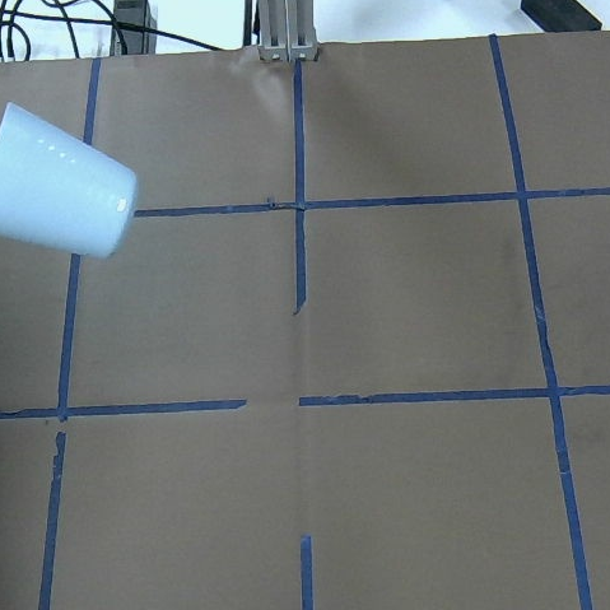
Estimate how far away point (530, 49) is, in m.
1.051
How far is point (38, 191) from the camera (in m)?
0.498
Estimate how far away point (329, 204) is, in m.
0.981
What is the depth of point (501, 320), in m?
0.910
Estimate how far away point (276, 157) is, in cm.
100.8
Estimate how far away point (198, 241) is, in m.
0.971
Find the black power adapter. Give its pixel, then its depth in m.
(552, 8), 1.155 m
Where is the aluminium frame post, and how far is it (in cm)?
(285, 19), 100.8 cm
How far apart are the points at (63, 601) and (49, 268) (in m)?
0.366
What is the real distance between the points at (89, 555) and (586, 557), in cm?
45.6
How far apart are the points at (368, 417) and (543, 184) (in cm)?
34.4
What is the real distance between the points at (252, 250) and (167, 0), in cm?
49.6
